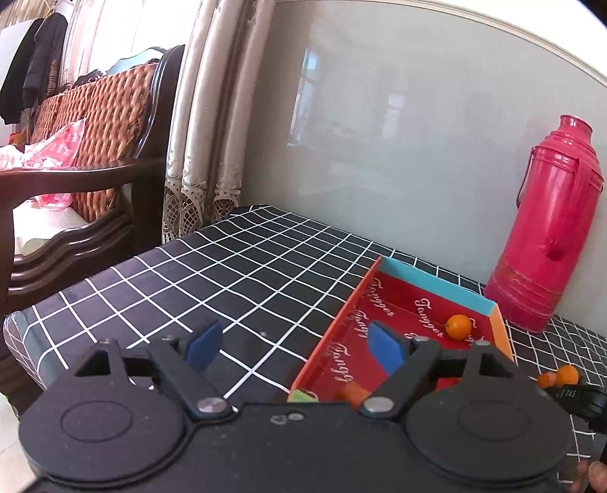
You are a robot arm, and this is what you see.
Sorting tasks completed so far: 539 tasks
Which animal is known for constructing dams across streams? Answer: The beaver
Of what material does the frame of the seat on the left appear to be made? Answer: The frame of the seat appears to be made of dark, polished wood.
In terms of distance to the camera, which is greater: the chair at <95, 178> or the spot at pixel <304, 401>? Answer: The chair at <95, 178>.
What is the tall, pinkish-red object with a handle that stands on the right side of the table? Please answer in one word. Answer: Thermos
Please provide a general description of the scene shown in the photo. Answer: The photo shows an indoor room with a table covered by a dark cloth, on which several items have been placed, and a robot gripper appears in the foreground. A piece of wooden seating and a curtain can be seen to the left, and a plain, glossy surface stands behind the table.
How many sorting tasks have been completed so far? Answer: A total of 539 tasks have been completed so far.
